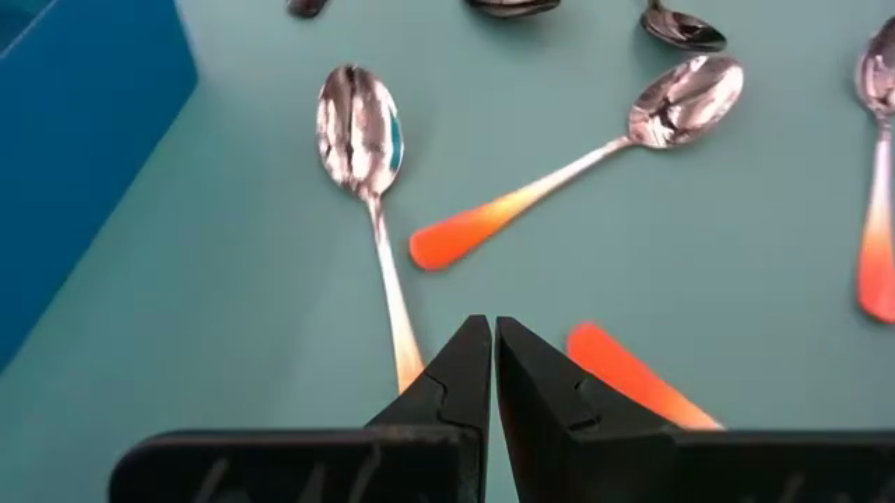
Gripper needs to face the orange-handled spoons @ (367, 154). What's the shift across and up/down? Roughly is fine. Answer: left by 4 centimetres, then up by 3 centimetres
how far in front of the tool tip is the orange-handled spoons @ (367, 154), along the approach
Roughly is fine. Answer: 8 centimetres
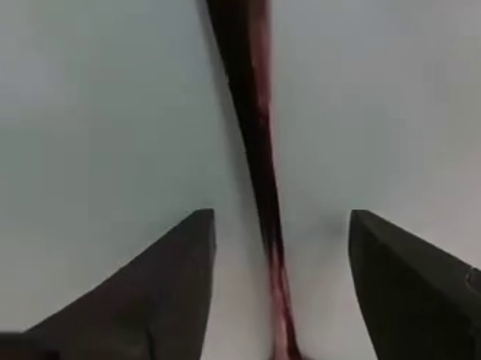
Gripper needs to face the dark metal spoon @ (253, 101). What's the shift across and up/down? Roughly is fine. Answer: left by 1 centimetre, then up by 3 centimetres
